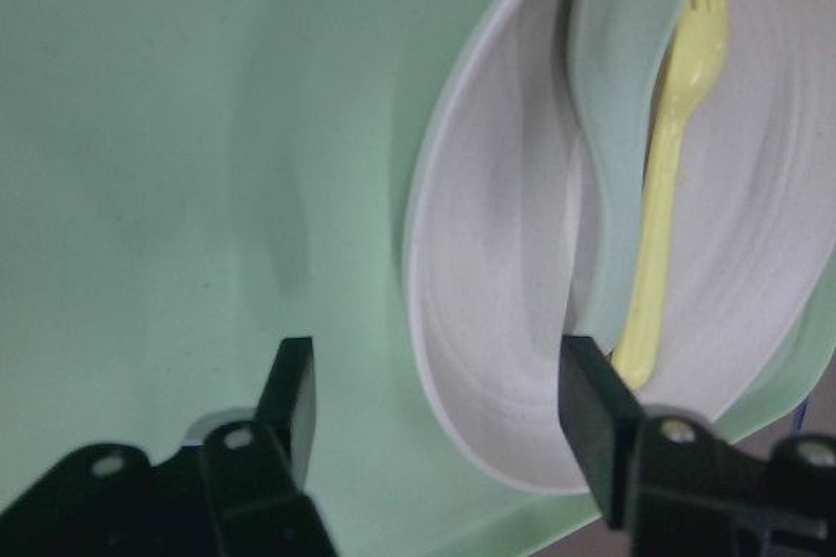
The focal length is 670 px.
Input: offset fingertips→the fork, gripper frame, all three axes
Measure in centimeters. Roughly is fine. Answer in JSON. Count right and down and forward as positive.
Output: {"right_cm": 8, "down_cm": -8, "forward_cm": 5}
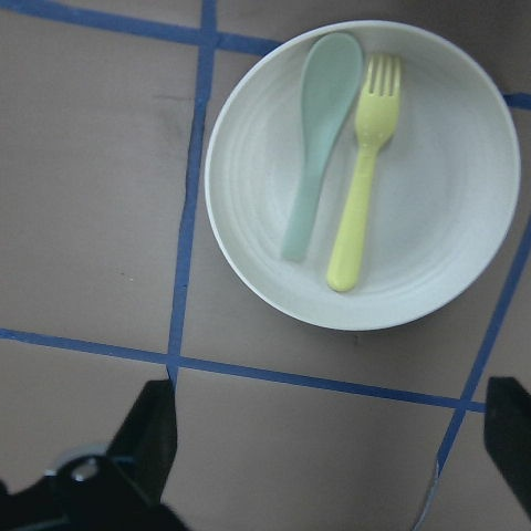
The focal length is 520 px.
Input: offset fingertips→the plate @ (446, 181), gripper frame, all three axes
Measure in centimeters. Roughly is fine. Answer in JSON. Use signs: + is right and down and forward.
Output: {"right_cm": 9, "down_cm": -5, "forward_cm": 21}
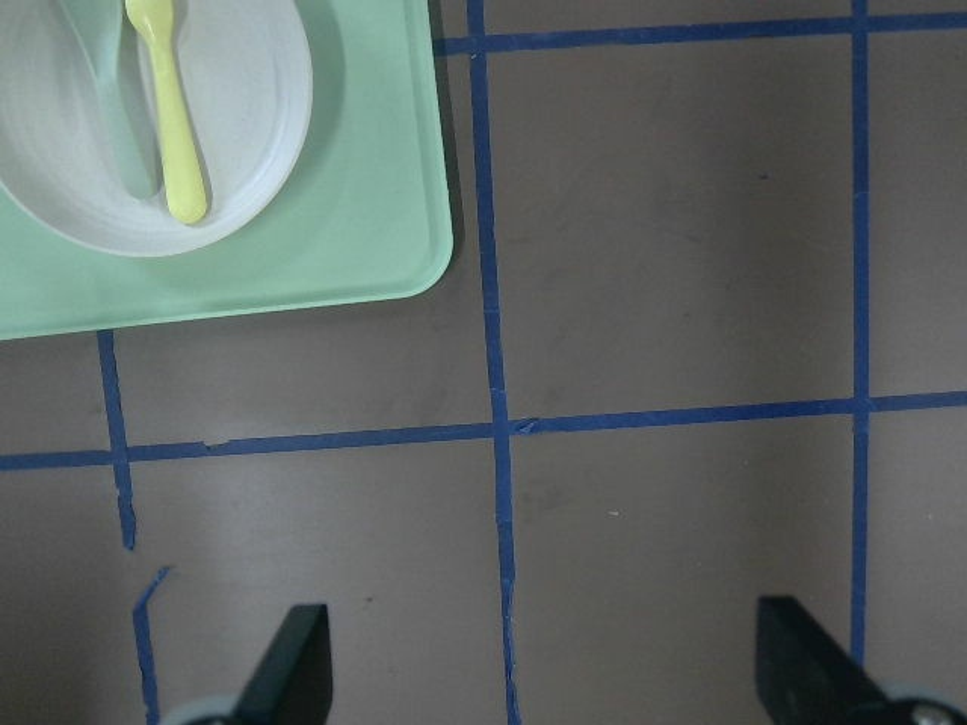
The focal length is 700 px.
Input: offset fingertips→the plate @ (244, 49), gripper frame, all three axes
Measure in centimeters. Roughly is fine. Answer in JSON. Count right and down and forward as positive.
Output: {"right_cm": -16, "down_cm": -22, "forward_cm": 27}
